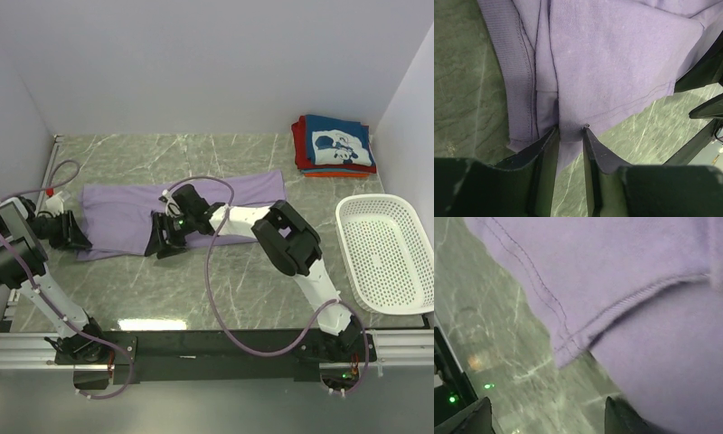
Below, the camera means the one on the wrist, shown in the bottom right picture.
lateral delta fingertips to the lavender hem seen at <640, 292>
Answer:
That's 1.1 inches right.
